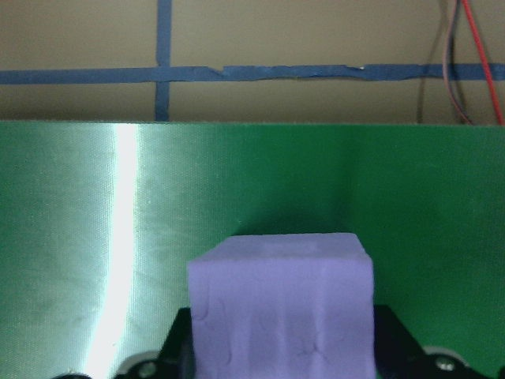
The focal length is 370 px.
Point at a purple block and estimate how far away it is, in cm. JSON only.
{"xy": [282, 303], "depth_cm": 13.0}
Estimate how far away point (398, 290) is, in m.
0.172
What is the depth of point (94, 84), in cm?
25.4
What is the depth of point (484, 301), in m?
0.168
